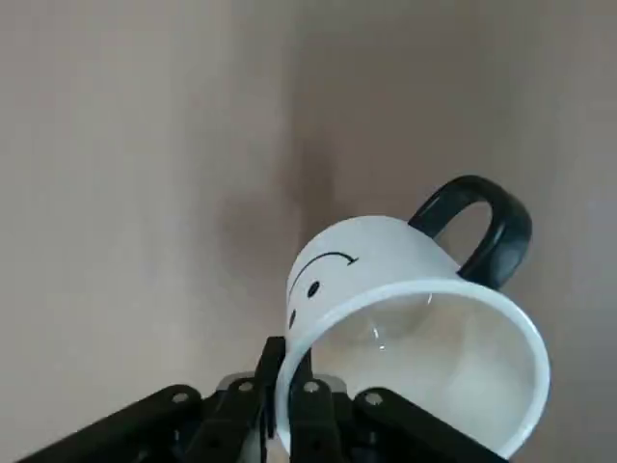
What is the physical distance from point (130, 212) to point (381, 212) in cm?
14.8

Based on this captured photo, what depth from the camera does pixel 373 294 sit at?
0.113 metres

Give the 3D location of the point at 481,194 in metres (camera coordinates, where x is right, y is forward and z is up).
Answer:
(0.067, 0.145, 0.017)

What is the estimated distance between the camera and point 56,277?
0.223m

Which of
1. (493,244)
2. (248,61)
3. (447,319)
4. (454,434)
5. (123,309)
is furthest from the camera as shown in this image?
(123,309)

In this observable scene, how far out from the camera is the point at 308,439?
79 millimetres

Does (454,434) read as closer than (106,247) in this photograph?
Yes

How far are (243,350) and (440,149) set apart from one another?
17.5 cm

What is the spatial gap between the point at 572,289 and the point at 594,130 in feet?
0.337

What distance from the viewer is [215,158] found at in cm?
21.3

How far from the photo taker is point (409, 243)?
141 mm

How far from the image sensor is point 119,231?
0.719ft

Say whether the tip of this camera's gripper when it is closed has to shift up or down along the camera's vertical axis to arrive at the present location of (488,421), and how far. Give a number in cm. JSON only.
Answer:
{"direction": "down", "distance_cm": 1.9}

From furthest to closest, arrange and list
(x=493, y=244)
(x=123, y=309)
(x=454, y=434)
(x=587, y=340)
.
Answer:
(x=587, y=340)
(x=123, y=309)
(x=493, y=244)
(x=454, y=434)

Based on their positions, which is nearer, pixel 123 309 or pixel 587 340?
pixel 123 309

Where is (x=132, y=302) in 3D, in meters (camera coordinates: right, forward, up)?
(-0.110, 0.230, -0.041)

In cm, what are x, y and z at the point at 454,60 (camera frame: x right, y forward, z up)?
(8.1, 20.9, 9.9)

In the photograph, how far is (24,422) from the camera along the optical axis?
0.245 meters

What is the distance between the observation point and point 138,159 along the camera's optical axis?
21.0 cm

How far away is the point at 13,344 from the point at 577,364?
1.238 feet

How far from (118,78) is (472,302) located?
0.209m

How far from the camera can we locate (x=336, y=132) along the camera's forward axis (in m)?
0.214

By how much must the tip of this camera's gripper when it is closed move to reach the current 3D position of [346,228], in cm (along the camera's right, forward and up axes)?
(2.4, 0.2, 5.4)

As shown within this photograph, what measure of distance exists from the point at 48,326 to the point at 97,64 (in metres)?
0.159

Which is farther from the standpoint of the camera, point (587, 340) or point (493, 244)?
point (587, 340)

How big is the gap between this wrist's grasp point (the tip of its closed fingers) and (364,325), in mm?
56

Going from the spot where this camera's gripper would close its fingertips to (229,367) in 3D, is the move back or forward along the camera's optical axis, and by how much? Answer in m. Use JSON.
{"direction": "forward", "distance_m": 0.089}
